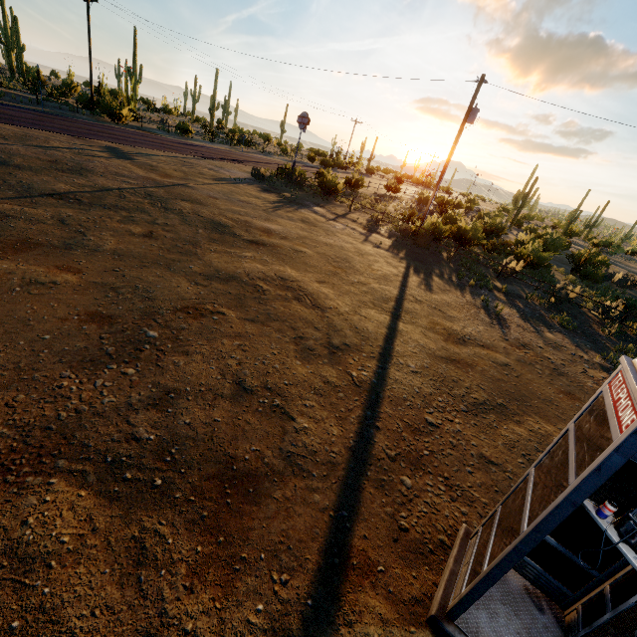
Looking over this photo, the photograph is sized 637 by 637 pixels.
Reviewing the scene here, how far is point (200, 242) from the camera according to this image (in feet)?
31.1

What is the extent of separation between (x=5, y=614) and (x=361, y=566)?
2849 millimetres

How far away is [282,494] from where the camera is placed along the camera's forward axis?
11.9 feet

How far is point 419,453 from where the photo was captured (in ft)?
15.4

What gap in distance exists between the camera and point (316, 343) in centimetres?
645

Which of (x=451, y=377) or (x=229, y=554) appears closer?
(x=229, y=554)

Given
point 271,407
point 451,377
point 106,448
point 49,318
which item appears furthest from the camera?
point 451,377

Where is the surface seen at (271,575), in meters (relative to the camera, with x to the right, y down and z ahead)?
(-0.43, 2.36, 2.92)

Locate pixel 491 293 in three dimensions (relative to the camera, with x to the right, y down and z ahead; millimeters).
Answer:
(7298, -1073, 13461)

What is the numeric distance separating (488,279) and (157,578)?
1502 cm

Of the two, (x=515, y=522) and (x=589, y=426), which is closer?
(x=589, y=426)

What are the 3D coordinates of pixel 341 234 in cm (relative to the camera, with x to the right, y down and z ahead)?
(112, -401, 1520)

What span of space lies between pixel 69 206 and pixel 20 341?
6508mm

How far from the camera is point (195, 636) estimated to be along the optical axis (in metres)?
2.44

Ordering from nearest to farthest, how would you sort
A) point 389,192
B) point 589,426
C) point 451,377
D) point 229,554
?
1. point 589,426
2. point 229,554
3. point 451,377
4. point 389,192

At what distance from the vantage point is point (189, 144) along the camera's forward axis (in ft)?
90.4

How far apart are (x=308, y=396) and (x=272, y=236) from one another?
26.3ft

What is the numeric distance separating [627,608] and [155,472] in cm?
421

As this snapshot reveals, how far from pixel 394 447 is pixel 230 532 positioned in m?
2.51

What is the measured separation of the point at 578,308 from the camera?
616 inches

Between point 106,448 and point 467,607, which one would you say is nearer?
point 467,607

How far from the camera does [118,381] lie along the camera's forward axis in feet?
14.3

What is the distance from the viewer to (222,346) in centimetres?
557
